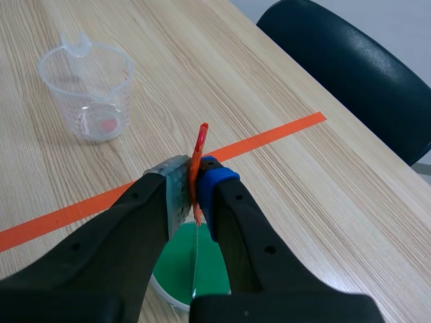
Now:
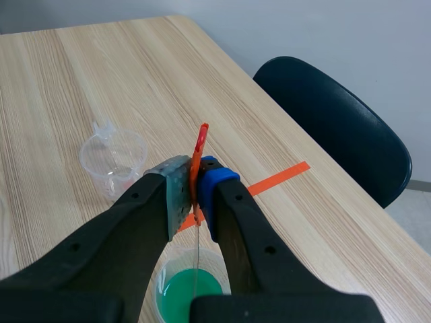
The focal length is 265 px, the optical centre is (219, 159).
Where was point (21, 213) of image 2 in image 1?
out of view
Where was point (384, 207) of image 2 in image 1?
[411, 165]
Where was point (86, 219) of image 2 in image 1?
[50, 162]
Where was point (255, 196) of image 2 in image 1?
[266, 145]
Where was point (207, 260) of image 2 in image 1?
hidden
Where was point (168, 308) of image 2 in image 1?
[161, 273]
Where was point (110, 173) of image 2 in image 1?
[84, 108]
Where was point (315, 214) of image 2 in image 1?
[336, 168]
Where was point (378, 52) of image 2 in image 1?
[387, 13]
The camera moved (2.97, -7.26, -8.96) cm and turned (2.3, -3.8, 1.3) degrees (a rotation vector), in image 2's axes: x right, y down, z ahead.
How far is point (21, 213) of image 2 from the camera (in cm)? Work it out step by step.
In image 1: out of view, so can't triangulate
Estimated depth ≈ 39.0 cm
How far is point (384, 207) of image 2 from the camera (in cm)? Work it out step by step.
In image 1: (411, 165)
Lens distortion: small
Corrected for the turn = (411, 165) rotated by (-2.3, 3.8, -1.3) degrees = (440, 171)
Disparity in x = 440 − 384 = 56 px
Pixels from centre = 440 − 219 = 221 px
Depth = (focal length × move right − pixels from centre × move ahead) / disparity = (265 × 2.97 − 221 × (-8.96)) / 56 = (787.05 − (-1980.16)) / 56 = 2767.21 / 56 = 49.4 cm
